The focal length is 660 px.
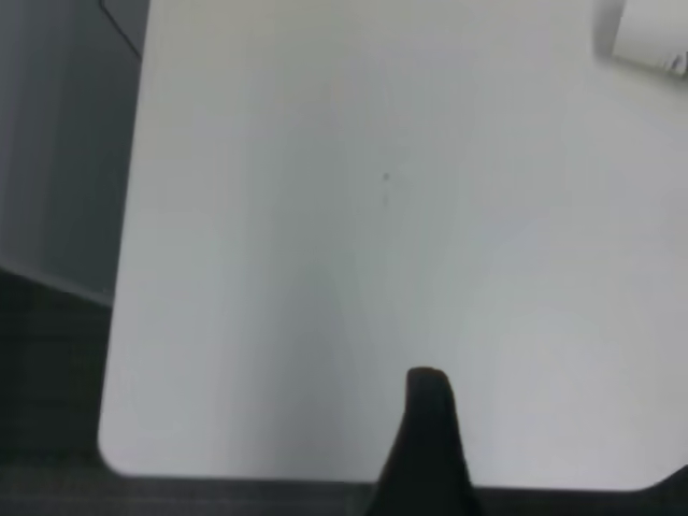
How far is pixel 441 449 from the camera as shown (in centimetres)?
9.4

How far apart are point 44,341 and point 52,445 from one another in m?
0.219

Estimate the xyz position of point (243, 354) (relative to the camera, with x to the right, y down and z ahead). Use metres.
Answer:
(-0.083, 0.068, 0.508)

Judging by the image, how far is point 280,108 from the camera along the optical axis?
55.2 centimetres

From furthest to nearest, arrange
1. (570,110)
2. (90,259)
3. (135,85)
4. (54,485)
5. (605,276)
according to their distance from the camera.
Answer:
(54,485), (135,85), (90,259), (570,110), (605,276)

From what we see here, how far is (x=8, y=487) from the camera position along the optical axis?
4.458 feet

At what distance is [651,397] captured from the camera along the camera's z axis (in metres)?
0.468

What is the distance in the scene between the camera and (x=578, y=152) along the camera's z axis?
20.24 inches

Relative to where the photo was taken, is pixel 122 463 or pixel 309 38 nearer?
pixel 122 463

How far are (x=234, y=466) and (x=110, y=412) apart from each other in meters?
0.107

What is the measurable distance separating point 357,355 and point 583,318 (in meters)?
0.168

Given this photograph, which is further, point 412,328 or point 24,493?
point 24,493

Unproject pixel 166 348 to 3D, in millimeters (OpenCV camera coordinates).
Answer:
(-145, 65, 516)

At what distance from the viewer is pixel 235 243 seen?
1.737 ft

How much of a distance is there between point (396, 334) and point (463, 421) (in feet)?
0.261

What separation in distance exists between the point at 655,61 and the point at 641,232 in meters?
0.135

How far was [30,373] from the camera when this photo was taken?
1.409 metres

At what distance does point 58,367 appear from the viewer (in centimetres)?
140.3

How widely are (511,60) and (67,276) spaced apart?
586 millimetres

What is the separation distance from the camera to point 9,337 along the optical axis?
1.437m

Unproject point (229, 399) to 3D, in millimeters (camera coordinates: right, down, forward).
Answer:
(-92, 102, 501)

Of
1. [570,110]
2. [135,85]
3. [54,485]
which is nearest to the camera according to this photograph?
[570,110]

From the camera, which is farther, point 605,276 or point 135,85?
point 135,85
